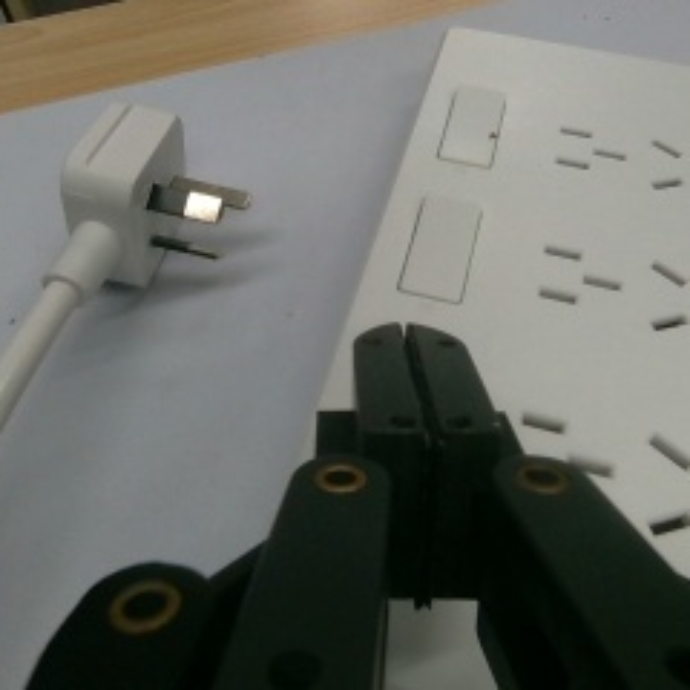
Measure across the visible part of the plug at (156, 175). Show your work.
Real size ≈ 4.2 cm
Endpoints: (141, 285), (165, 114)
Size in the image = √((165 − 141)² + (285 − 114)²) = 173 px
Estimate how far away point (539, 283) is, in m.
0.135
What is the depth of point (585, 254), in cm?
14.0
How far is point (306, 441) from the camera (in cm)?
13.7
